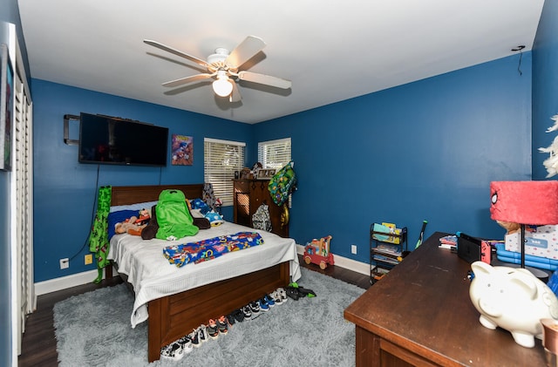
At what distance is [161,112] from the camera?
12.2 feet

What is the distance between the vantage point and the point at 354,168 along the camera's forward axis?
344 centimetres

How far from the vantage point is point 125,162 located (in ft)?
10.7

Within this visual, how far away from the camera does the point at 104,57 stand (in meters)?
2.29

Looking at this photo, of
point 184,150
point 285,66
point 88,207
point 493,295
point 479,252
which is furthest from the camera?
point 184,150

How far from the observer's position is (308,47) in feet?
6.93

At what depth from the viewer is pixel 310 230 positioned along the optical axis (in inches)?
158

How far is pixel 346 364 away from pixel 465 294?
1.17 meters

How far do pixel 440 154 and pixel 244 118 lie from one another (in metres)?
3.25

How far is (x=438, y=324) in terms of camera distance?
0.80m

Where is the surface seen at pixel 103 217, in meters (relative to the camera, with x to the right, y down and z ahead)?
(-2.24, 0.43, 3.05)

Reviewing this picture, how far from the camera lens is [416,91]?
9.36 feet

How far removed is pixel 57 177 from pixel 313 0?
3400mm

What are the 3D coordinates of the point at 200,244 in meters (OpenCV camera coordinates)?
(-0.78, 0.60, 2.36)

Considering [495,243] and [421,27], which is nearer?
[495,243]

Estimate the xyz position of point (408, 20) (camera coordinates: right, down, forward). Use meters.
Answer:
(0.96, -1.20, 1.77)

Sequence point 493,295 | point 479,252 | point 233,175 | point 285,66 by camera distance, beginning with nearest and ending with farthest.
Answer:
point 493,295 < point 479,252 < point 285,66 < point 233,175

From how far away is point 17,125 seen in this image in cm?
154

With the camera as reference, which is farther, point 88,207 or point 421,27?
point 88,207

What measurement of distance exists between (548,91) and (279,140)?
3.40 m

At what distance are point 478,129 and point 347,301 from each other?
224cm

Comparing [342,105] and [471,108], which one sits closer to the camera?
[471,108]

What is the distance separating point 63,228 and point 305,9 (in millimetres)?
3582
